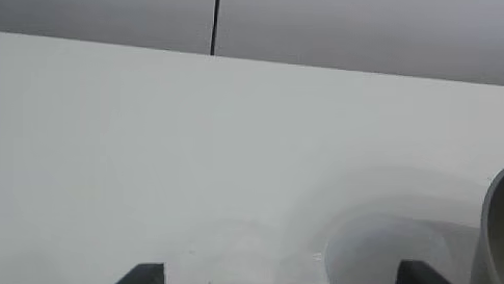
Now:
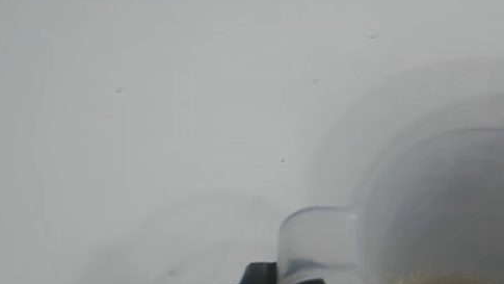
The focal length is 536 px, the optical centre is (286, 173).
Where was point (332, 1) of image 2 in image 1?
[345, 104]
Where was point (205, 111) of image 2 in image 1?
[237, 160]
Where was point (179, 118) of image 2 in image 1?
[219, 161]
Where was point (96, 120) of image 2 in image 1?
[165, 149]
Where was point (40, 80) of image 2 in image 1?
[133, 113]
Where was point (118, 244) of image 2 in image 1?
[163, 231]
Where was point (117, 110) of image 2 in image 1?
[180, 146]
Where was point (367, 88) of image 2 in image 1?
[350, 171]
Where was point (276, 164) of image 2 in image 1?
[275, 207]
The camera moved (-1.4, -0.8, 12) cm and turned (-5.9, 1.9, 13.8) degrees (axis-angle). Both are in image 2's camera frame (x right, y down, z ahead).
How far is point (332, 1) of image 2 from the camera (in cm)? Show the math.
Match in image 1: (345, 104)
Lens distortion: small
Corrected for the turn = (345, 104) rotated by (5.9, -1.9, -13.8) degrees = (303, 37)
Shift in y = 37 − 1 = 36 px
Pixels from centre = 37 − 173 = -136 px
Depth = (focal length × move down − pixels from centre × move ahead) / shift = (536 × (-0.8) − (-136) × 12) / 36 = (-428.8 − (-1632)) / 36 = 1203.2 / 36 = 33.4 cm
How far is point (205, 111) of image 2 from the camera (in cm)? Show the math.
Match in image 1: (237, 160)
Lens distortion: small
Corrected for the turn = (237, 160) rotated by (5.9, -1.9, -13.8) degrees = (210, 119)
Shift in y = 119 − 111 = 8 px, too small to triangulate
Depth by eye ≈ 26.8 cm
